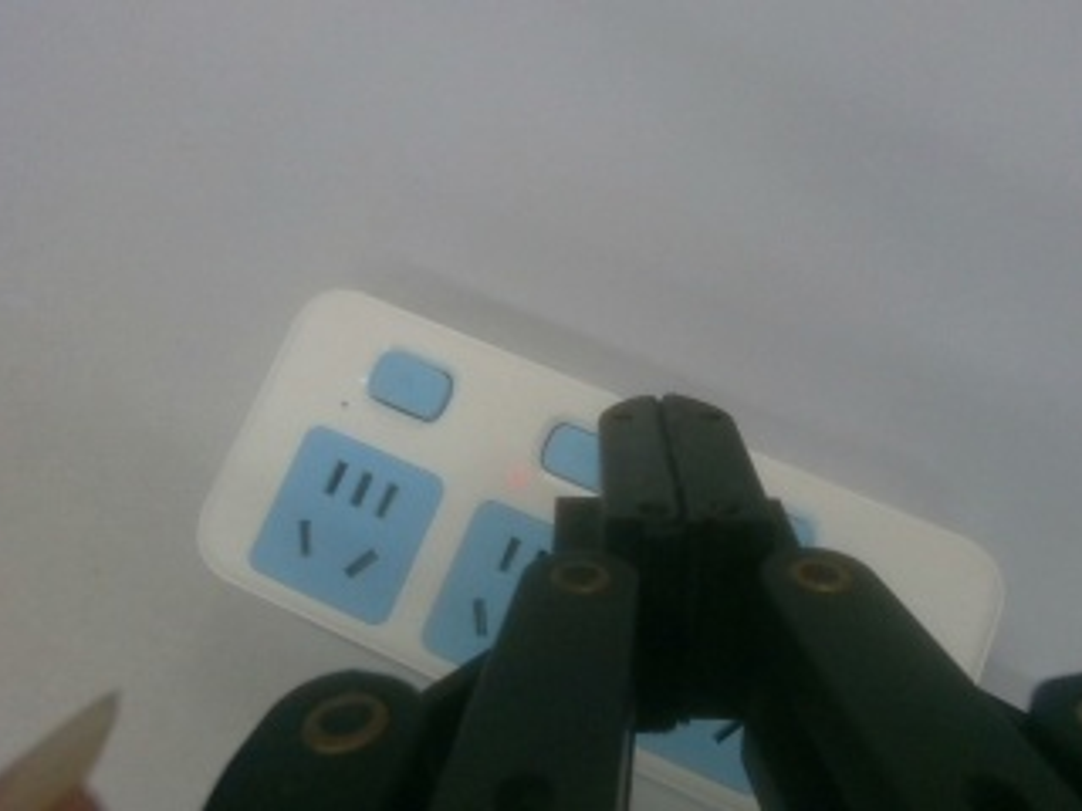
Query: Tell me if the blue button seen at (407, 383) would slide into a 0.7 cm opening without touching the sides.
Result: No
Query: Give the depth of the blue button seen at (407, 383) relative to the camera. (in centimeters)
Result: 16.2 cm
